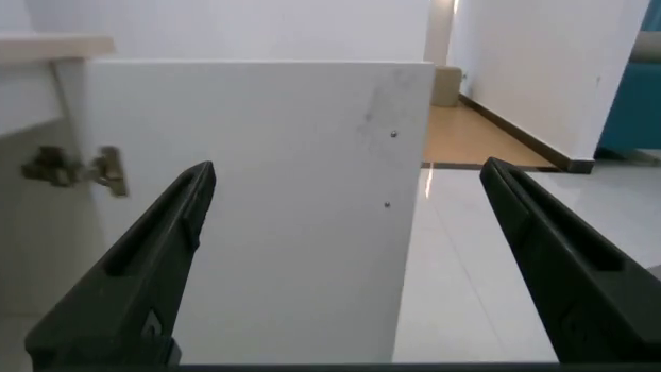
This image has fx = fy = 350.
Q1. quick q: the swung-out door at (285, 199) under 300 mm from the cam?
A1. nope

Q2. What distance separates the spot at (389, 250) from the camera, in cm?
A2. about 49.2 cm

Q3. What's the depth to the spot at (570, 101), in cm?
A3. about 220.6 cm

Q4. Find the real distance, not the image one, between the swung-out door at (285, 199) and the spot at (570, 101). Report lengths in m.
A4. about 2.419 m

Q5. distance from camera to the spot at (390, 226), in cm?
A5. about 47.7 cm

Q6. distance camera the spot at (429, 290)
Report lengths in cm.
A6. about 112.0 cm

